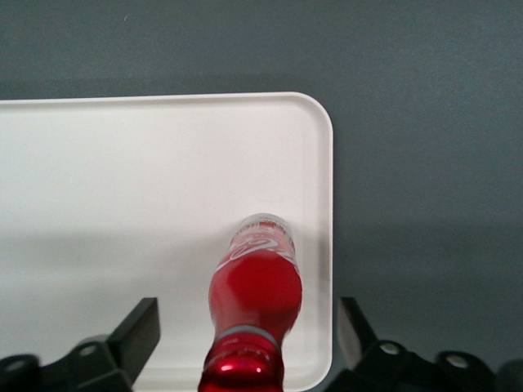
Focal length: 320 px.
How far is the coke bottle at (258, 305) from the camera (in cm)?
15.5
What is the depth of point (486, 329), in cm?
29.2
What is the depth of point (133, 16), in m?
0.265
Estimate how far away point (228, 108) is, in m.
0.270
